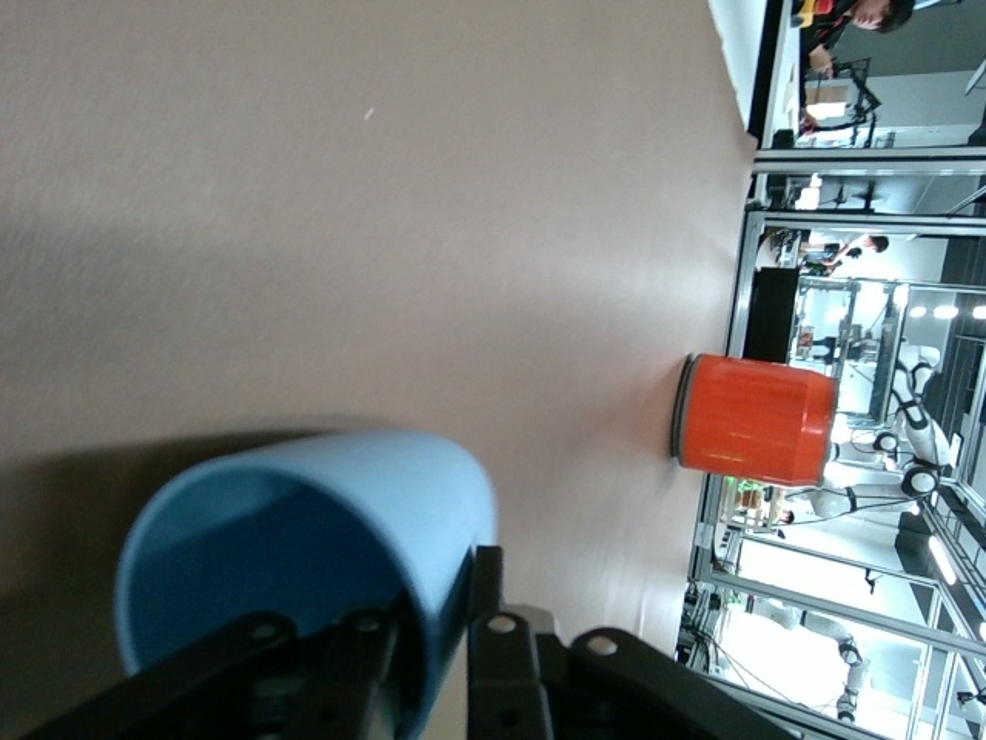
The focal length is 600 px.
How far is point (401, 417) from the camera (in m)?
0.26
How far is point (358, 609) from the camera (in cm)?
12.2
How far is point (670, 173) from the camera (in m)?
0.65
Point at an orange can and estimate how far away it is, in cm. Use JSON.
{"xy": [755, 420], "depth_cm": 79.2}
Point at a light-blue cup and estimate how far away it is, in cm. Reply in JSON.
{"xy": [313, 531], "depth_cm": 19.2}
